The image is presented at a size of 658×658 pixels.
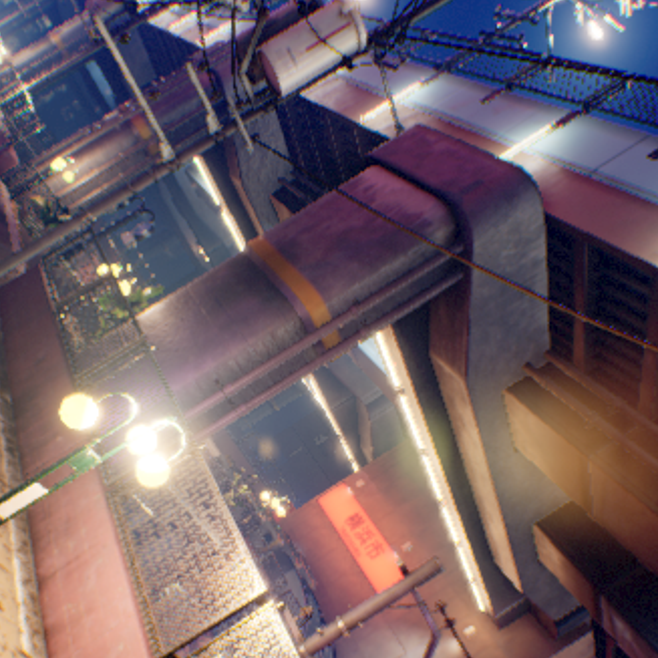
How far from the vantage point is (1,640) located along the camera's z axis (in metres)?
5.22

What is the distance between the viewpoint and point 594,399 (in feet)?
42.9

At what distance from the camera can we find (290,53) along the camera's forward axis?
11000mm

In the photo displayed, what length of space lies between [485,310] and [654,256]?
10.1ft

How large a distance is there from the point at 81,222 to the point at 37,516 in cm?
581

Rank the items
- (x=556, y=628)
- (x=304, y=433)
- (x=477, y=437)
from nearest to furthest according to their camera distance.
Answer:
(x=477, y=437), (x=556, y=628), (x=304, y=433)

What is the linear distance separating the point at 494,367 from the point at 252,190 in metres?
14.0

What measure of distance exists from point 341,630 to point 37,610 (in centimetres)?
340

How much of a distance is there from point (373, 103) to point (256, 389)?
33.0 feet

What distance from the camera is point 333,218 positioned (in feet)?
43.9

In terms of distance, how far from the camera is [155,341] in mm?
12466

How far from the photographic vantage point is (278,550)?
23.3 m

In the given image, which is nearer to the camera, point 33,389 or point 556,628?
point 33,389

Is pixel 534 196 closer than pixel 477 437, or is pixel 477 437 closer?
pixel 534 196

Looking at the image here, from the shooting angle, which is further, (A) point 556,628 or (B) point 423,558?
(B) point 423,558

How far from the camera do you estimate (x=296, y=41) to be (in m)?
11.0

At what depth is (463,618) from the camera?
76.6ft

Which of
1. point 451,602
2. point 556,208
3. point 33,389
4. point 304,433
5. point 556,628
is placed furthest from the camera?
point 304,433

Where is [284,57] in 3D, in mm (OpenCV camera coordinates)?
(-719, -4086, 10984)

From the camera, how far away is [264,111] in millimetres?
12047

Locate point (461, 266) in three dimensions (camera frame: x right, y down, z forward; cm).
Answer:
(242, -103, 1237)

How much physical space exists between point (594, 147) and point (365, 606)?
1004 centimetres

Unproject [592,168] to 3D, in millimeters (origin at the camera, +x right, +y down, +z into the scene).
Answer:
(4810, -2797, 12824)
